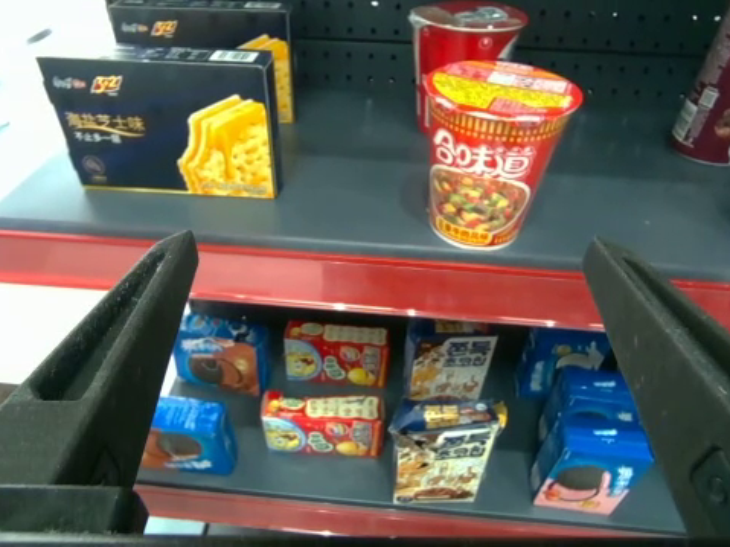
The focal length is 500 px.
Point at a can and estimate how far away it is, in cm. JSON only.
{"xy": [505, 104], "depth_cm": 28.1}
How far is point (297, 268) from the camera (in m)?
0.343
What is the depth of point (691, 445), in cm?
8.9
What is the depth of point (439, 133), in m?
0.301
